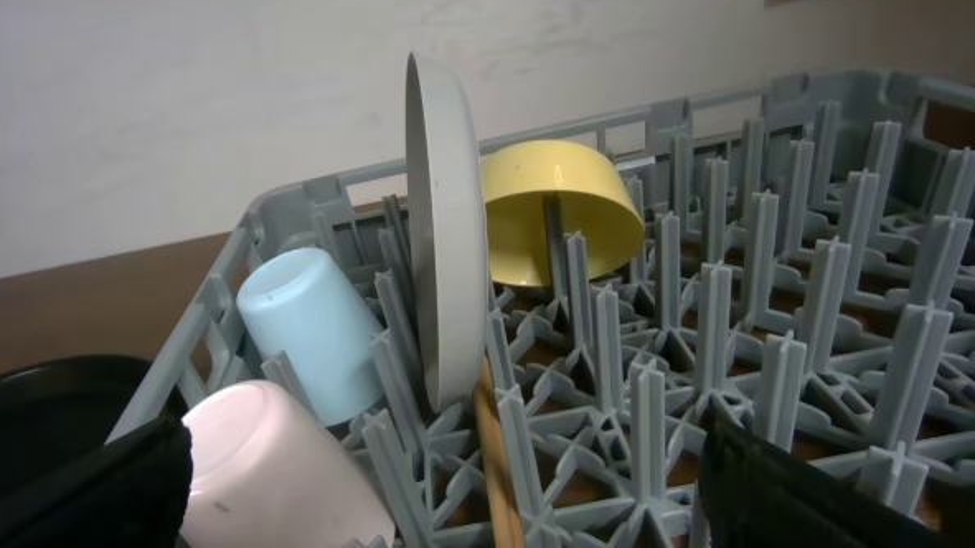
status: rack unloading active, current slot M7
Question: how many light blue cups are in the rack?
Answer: there's one light blue cup in the rack.

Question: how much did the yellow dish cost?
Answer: can't tell from the photo

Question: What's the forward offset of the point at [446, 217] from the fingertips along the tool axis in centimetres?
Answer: Approximately 12.0 centimeters.

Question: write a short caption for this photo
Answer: a grey dish rack holds a few colourful pieces of dishware against a pale wall.

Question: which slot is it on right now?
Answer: it's currently on slot M7.

